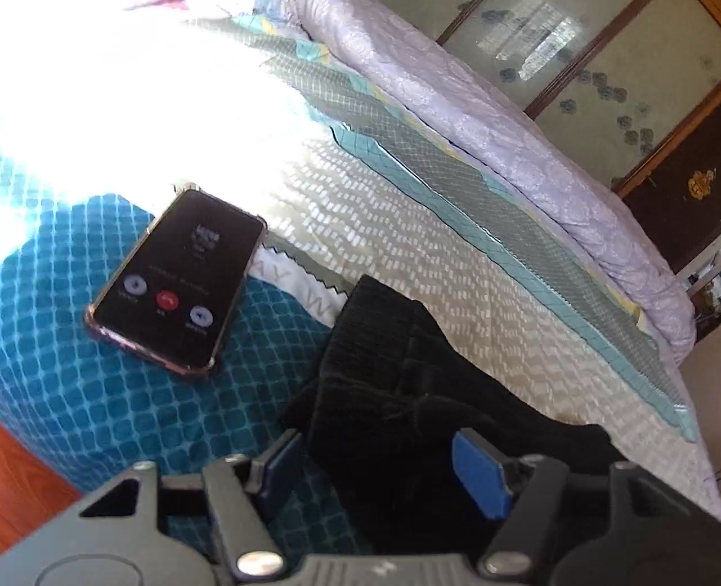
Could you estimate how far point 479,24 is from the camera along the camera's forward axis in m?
1.810

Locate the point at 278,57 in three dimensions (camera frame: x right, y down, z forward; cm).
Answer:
(-13.7, -38.7, 60.1)

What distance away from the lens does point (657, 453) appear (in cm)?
50.6

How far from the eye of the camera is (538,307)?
0.557m

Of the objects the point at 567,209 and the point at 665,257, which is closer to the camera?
the point at 567,209

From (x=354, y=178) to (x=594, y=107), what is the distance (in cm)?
205.3

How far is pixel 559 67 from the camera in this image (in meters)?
1.806

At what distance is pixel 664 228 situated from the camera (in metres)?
2.140

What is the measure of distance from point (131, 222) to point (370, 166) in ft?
1.142

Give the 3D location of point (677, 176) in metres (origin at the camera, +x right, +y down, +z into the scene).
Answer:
(1.906, -0.781, 1.953)

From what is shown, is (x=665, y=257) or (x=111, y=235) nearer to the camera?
(x=111, y=235)

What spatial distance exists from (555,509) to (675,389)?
3.268 ft

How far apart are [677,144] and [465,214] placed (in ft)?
6.947

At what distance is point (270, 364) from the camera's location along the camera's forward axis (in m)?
0.230

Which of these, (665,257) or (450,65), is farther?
(665,257)

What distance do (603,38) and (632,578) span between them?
2.461 metres

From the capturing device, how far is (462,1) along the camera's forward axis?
5.769ft

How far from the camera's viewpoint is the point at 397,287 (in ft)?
1.214

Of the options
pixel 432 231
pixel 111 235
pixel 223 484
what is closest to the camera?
pixel 223 484

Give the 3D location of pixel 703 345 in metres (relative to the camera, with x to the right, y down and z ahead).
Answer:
(1.881, 0.227, 1.723)

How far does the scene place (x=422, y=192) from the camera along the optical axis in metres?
0.571

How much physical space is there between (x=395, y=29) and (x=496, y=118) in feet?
1.672

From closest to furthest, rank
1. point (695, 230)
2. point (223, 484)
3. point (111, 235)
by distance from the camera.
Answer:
point (223, 484), point (111, 235), point (695, 230)
